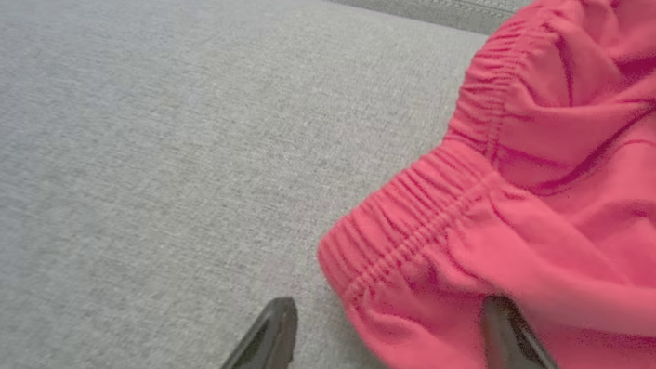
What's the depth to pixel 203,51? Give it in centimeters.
About 23.7 centimeters.
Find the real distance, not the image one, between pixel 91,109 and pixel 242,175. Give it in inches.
Straight line: 2.8 inches.
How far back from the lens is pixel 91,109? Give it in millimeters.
Close to 195 millimeters.
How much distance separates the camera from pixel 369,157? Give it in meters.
Somewhere near 0.179 meters.
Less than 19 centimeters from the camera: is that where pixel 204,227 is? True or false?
true
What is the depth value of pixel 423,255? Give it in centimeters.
Somewhere near 10.1 centimeters.
